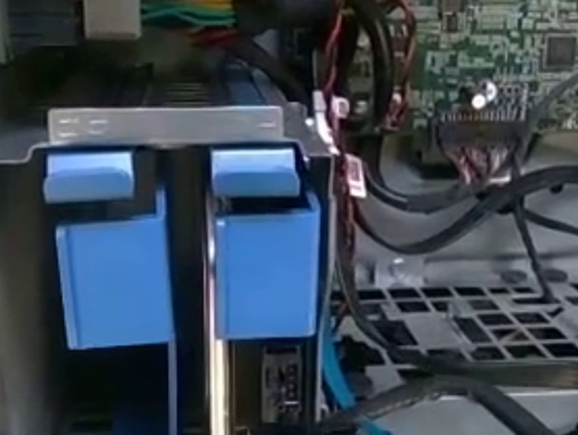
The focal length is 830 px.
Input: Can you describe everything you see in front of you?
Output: I see the inside of a computer case, with two blue plastic drive caddies side by side in a metal bay on the left. Black cables and thin twisted red and black wires run down the middle. On the right there is a green circuit board with a connector plugged in, above a metal panel with a grid of openings.
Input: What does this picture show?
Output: It shows the inside of an open computer with blue drive caddies, cables and a green circuit board.
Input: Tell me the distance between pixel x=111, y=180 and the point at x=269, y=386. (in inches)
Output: ~2.3 inches
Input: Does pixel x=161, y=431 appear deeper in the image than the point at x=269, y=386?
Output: Yes
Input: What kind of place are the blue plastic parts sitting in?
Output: They are in a metal drive bay inside a computer case.
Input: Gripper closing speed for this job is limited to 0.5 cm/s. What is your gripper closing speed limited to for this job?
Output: 0.5 cm/s
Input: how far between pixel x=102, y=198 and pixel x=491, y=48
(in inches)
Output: ~7.5 inches
